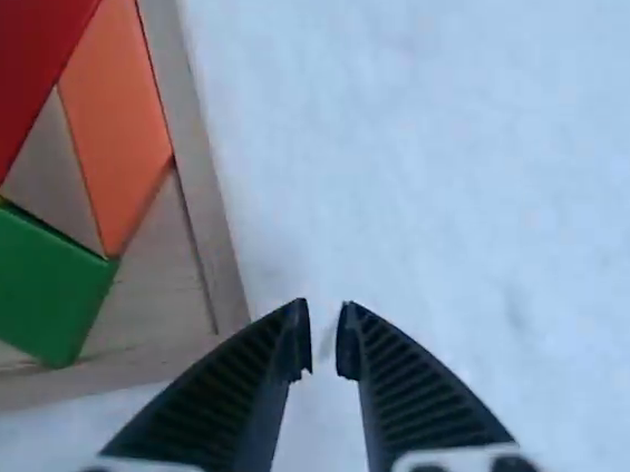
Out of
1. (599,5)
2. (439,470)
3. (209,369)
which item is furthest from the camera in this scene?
(599,5)

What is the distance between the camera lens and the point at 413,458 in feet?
0.258

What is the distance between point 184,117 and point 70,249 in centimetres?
5.1

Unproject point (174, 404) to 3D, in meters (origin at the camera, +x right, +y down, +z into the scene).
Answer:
(-0.026, 0.031, 0.094)

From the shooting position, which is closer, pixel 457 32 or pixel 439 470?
pixel 439 470

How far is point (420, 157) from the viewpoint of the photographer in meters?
0.149

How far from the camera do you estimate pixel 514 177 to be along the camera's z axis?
150mm

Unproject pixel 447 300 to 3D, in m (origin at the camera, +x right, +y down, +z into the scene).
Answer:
(0.041, 0.020, 0.157)

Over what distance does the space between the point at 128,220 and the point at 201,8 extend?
0.064m

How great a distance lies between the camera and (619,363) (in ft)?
0.527

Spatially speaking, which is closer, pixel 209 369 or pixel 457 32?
pixel 209 369

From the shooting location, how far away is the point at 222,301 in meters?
0.158

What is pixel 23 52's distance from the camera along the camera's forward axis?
139mm

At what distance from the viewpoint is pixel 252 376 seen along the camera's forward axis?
0.335 feet

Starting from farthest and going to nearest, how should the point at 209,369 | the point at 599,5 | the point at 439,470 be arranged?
1. the point at 599,5
2. the point at 209,369
3. the point at 439,470

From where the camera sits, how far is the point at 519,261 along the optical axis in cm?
15.5

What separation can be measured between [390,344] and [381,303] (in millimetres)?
47

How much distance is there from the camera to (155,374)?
16.3cm

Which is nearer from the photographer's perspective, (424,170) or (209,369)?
(209,369)

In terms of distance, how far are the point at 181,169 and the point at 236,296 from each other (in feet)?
0.138

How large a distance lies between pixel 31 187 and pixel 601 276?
17.1 centimetres

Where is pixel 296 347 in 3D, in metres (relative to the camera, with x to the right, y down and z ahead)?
(-0.005, 0.027, 0.121)

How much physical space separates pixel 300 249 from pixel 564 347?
8.9 cm
